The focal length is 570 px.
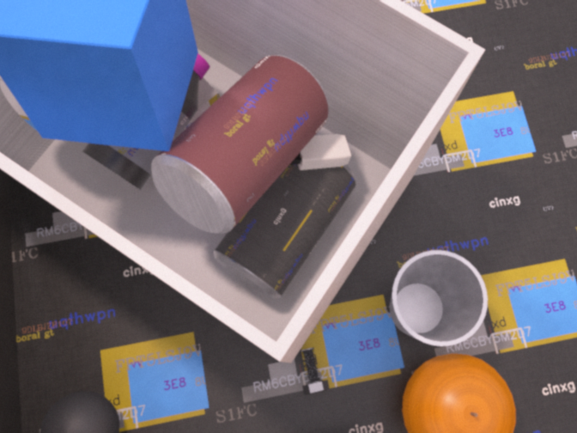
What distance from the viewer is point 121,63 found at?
0.945 feet

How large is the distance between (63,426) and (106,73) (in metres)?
0.27

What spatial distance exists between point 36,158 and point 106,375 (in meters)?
0.21

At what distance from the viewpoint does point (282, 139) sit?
37.6 cm

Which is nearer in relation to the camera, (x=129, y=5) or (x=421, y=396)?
(x=129, y=5)

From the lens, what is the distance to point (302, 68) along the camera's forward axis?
15.52 inches

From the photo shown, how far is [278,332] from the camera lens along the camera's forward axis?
489 millimetres

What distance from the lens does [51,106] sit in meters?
0.33

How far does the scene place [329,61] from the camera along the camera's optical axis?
1.371 ft

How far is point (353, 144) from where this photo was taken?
1.730ft

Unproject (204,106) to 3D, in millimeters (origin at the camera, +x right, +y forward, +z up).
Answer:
(-75, 516, 98)

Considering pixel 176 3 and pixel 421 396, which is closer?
pixel 176 3

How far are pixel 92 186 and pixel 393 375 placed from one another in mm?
315

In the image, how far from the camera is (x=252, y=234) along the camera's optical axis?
0.45 metres

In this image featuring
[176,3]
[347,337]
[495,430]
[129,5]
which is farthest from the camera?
[347,337]

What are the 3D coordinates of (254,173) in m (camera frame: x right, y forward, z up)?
(-0.021, 0.361, 0.027)

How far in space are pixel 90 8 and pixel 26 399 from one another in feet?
1.12

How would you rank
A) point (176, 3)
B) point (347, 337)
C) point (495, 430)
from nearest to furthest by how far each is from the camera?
point (176, 3), point (495, 430), point (347, 337)

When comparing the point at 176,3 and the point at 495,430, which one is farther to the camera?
the point at 495,430

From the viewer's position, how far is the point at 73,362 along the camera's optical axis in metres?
0.49

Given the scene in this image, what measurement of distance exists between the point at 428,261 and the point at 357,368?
0.381 ft

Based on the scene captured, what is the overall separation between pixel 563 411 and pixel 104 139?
1.368 ft

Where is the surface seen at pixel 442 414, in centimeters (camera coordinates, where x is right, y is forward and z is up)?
(10.9, 40.1, -14.0)
